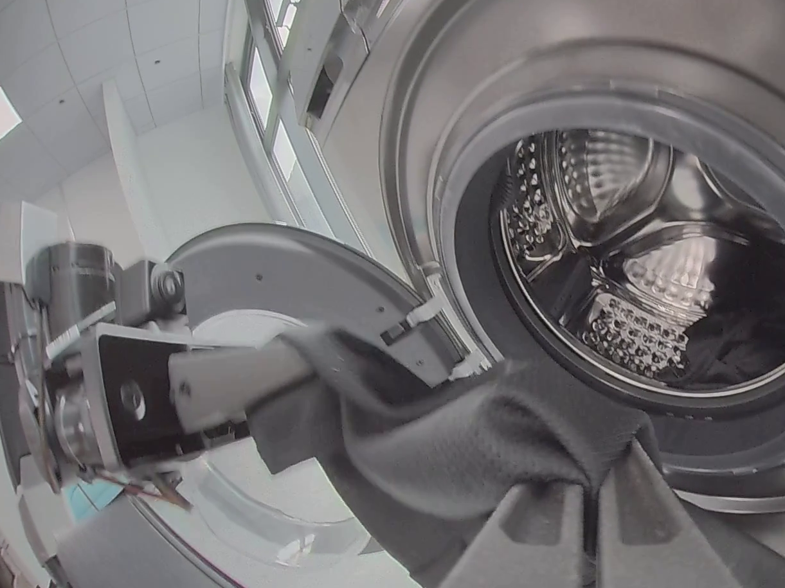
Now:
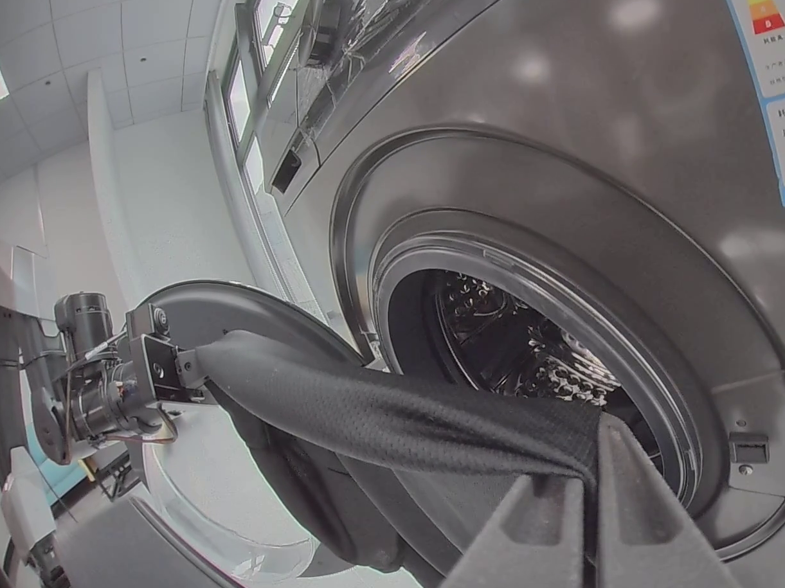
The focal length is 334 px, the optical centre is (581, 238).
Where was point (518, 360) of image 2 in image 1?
[580, 304]
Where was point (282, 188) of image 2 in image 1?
[319, 112]
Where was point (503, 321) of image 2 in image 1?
[565, 258]
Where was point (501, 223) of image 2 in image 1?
[630, 45]
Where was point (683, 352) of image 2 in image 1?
out of view
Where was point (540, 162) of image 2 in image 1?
out of view
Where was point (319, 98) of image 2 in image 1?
out of view
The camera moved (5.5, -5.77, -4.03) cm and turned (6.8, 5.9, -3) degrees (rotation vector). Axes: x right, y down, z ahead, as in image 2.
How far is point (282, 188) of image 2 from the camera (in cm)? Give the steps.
Same point in image 1: (319, 112)
Lens distortion: too large to triangulate
Depth ≈ 31.3 cm
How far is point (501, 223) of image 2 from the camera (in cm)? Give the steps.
Same point in image 1: (630, 45)
Lens distortion: too large to triangulate
Depth ≈ 18.1 cm
